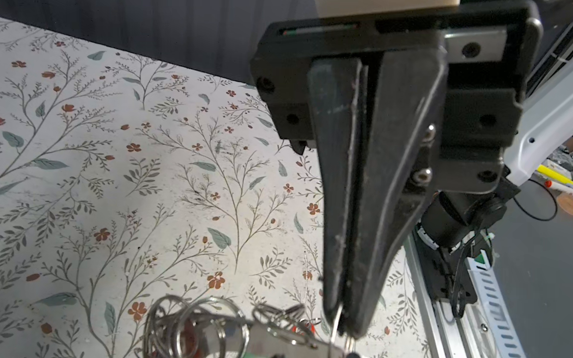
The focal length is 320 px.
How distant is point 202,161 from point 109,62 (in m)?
0.242

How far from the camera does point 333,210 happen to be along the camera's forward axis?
9.7 centimetres

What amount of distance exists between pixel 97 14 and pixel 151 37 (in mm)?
89

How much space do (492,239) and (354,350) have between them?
321mm

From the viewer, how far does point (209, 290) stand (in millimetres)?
344

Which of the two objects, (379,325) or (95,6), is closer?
(379,325)

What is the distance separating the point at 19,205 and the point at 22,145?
3.38 inches

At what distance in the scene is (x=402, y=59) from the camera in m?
0.103

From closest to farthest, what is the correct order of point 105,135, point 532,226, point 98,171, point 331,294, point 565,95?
point 331,294, point 565,95, point 98,171, point 105,135, point 532,226

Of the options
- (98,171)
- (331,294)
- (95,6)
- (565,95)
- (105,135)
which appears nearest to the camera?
(331,294)

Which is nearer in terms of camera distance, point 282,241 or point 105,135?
point 282,241

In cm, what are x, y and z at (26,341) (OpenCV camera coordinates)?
(-21.2, 12.5, 28.2)

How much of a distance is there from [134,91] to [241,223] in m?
0.269

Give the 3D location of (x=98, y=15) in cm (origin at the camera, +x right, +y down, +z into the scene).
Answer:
(-32.3, -26.5, 60.2)

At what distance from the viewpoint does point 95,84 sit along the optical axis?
50.5cm

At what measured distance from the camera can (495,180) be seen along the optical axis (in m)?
0.129

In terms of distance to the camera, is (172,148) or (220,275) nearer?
(220,275)

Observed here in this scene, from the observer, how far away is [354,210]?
0.316ft

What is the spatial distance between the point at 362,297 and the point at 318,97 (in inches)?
2.44

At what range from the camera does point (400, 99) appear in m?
0.100

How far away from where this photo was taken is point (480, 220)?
1.206 ft

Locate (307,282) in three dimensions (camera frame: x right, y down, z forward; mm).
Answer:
(26, 113, 376)

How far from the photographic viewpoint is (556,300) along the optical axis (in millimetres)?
450
